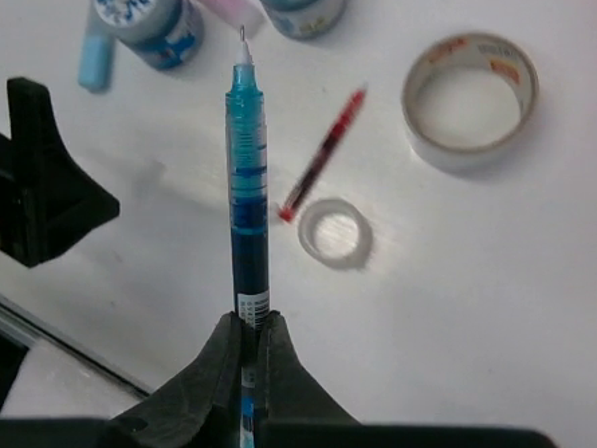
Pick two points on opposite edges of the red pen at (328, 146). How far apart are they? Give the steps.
Real span ≈ 12.0 cm
Edge pixels: (283, 219), (366, 88)
Span in pixels = √((366 − 283)² + (219 − 88)²) = 155 px
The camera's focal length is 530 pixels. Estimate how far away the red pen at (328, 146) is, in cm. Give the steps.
Depth = focal length × real span ÷ span in pixels = 530 × 12.0 ÷ 155 = 41.0 cm
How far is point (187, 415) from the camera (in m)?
0.079
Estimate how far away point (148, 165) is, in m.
0.454
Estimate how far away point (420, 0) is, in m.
0.400
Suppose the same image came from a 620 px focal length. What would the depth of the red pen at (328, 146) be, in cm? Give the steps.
Depth = focal length × real span ÷ span in pixels = 620 × 12.0 ÷ 155 = 48.0 cm
